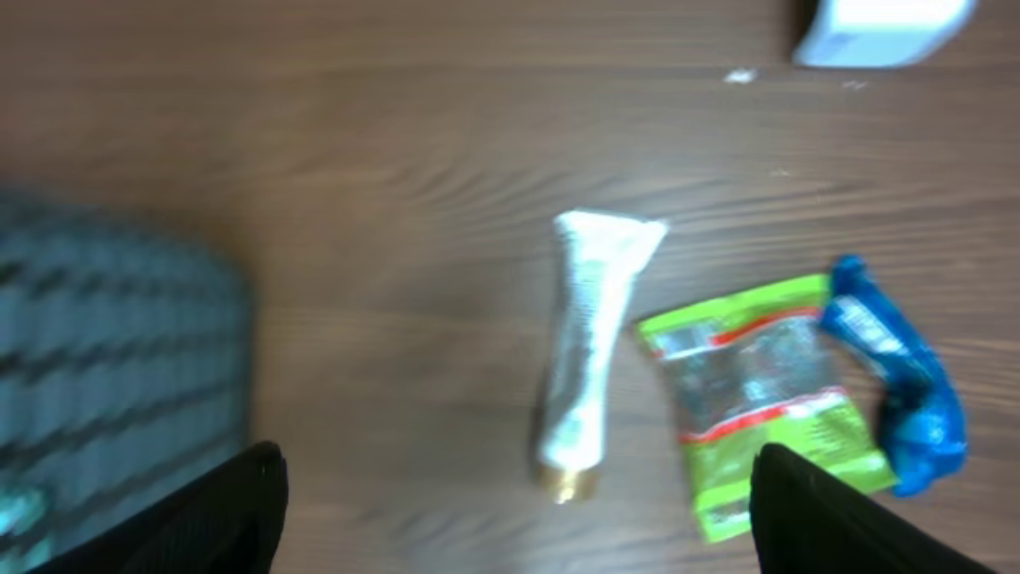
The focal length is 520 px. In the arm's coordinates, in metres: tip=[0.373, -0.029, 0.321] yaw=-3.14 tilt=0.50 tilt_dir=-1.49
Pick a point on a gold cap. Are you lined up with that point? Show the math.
Gold cap: pixel (568, 485)
Where the gripper would land: (527, 348)
Gap right in the image ~ 0.032 m
Gap up in the image ~ -0.100 m
Image right, in the arm's axes = (cos(yaw), sin(yaw)) = (cos(-3.14), sin(-3.14)) = (-1.000, -0.002)
Image up, in the arm's axes = (-sin(yaw), cos(yaw)) = (0.002, -1.000)
Move = gap right * image right + gap up * image up = 0.032 * (-1.000, -0.002) + (-0.100) * (0.002, -1.000) = (-0.032, 0.100) m
Target = tip + move = (0.373, -0.029) + (-0.032, 0.100) = (0.341, 0.071) m
Length of the move = sqrt((-0.032)**2 + 0.100**2) = 0.105 m
Lined up (within 0.02 m)? 0.105 >= 0.02, so no
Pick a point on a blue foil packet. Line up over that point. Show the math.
Blue foil packet: pixel (921, 424)
Where the gripper would land: (527, 348)
Gap right in the image ~ 0.281 m
Gap up in the image ~ -0.046 m
Image right, in the arm's axes = (cos(yaw), sin(yaw)) = (cos(-3.14), sin(-3.14)) = (-1.000, -0.002)
Image up, in the arm's axes = (-sin(yaw), cos(yaw)) = (0.002, -1.000)
Move = gap right * image right + gap up * image up = 0.281 * (-1.000, -0.002) + (-0.046) * (0.002, -1.000) = (-0.281, 0.045) m
Target = tip + move = (0.373, -0.029) + (-0.281, 0.045) = (0.092, 0.016) m
Length of the move = sqrt((-0.281)**2 + 0.045**2) = 0.285 m
Lined up before moving (within 0.02 m)? 0.285 >= 0.02, so no
